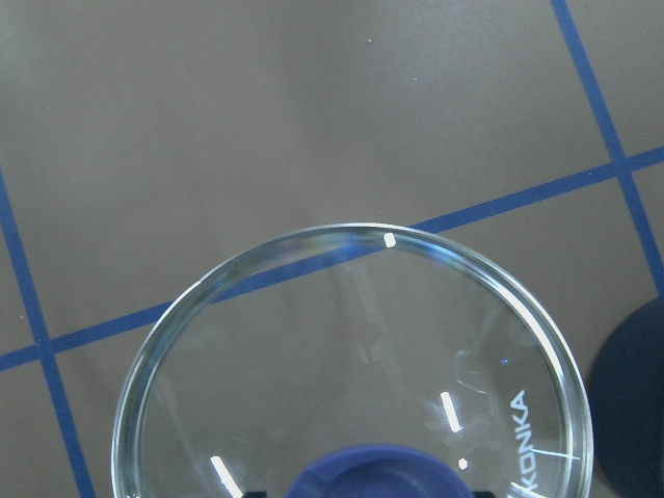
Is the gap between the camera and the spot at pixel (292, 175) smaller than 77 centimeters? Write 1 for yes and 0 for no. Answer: 1
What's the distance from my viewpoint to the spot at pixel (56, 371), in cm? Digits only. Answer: 31.6
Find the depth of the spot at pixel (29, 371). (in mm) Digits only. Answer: 316
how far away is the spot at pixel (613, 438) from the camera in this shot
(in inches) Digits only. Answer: 10.7
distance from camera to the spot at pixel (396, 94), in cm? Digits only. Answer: 32.4
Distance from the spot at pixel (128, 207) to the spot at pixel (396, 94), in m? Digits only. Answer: 0.194
